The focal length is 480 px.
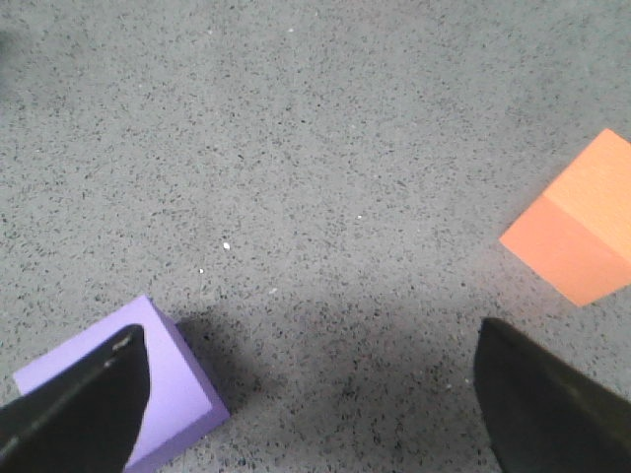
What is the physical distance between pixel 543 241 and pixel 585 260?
2.3 centimetres

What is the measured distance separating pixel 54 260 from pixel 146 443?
0.140 metres

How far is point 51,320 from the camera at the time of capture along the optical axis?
0.270 meters

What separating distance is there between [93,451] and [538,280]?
10.56 inches

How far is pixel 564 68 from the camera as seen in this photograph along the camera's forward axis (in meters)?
0.360

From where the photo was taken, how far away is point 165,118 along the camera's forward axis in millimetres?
327

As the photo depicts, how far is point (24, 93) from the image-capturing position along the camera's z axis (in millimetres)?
330

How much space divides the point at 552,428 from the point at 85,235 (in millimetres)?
273

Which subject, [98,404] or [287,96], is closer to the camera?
[98,404]

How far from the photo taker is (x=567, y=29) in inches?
14.79

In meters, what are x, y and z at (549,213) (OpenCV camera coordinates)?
(0.122, -0.006, 0.251)

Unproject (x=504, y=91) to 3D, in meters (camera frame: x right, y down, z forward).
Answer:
(0.137, -0.096, 0.349)

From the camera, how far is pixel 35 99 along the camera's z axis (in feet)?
1.078

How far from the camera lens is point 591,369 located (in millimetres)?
273

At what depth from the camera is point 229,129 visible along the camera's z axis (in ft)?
1.068

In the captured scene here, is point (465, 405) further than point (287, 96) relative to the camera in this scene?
No

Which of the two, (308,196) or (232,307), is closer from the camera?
(232,307)

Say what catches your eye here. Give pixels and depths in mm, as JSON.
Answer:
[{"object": "lilac cube", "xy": [162, 394], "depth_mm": 200}, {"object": "orange cube", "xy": [583, 221], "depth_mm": 241}]
